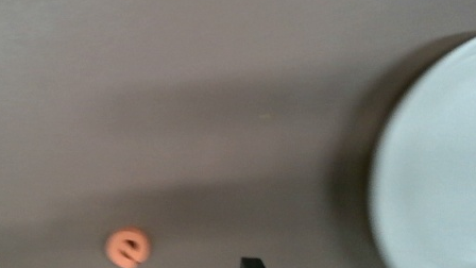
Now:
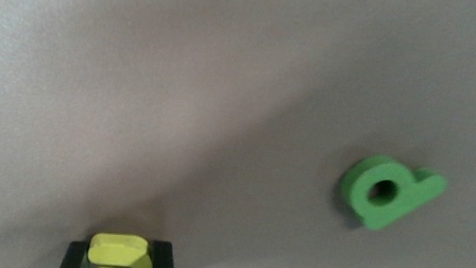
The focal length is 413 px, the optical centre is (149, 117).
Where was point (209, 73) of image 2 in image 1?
[142, 230]
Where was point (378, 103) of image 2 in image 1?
out of view
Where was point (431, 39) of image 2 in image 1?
[254, 255]
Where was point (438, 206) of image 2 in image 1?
out of view
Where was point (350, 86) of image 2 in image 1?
[209, 262]
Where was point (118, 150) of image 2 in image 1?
[81, 250]
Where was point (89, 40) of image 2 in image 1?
[90, 192]
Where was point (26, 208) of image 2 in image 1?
[18, 262]
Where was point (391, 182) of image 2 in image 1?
out of view
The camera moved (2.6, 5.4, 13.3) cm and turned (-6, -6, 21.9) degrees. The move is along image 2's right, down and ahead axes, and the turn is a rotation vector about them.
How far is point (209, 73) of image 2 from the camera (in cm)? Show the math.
Match in image 1: (142, 230)
Lens distortion: small
Without the rotation = (142, 230) rotated by (6, 6, -21.9) degrees = (218, 173)
Disparity in y = 173 − 73 = 100 px
Pixels from centre = 173 − 117 = 56 px
Depth = (focal length × move down − pixels from centre × move ahead) / disparity = (413 × 5.4 − 56 × 13.3) / 100 = (2230.2 − 744.8) / 100 = 1485.4 / 100 = 14.9 cm
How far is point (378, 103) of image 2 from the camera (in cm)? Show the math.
Match in image 1: out of view, so can't triangulate
Estimated depth ≈ 14.9 cm
